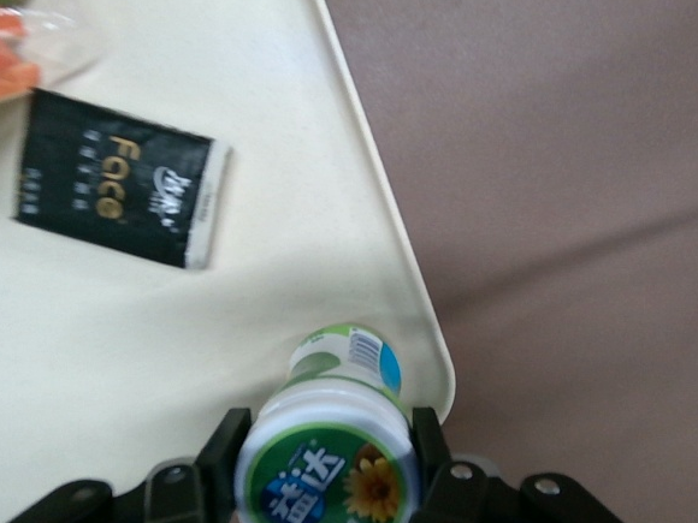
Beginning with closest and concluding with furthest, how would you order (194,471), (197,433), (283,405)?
(194,471) < (283,405) < (197,433)

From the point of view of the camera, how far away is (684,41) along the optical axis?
0.185 meters

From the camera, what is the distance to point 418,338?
212 mm

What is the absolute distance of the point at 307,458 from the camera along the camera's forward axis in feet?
0.417

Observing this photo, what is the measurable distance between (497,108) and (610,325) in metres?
0.111

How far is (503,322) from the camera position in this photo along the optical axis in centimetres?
21.1

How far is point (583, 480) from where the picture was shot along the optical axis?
0.223 m

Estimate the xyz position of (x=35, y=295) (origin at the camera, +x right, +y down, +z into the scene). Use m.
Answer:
(-0.148, 0.016, 0.221)

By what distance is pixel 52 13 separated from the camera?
197mm

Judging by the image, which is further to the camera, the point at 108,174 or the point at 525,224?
the point at 525,224

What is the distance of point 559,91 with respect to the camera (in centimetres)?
19.2

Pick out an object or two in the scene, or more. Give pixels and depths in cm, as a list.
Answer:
- tray (384, 229): 20.5 cm
- green gum (329, 447): 12.7 cm
- black packet (119, 196): 18.1 cm

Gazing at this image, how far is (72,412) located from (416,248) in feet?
0.617

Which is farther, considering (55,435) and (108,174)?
(55,435)

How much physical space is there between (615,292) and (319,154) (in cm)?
14.7

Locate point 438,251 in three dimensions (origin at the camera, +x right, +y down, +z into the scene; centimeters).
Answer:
(4.0, -0.4, 20.7)

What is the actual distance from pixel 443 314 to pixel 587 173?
0.088m

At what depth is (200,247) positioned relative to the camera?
0.639ft
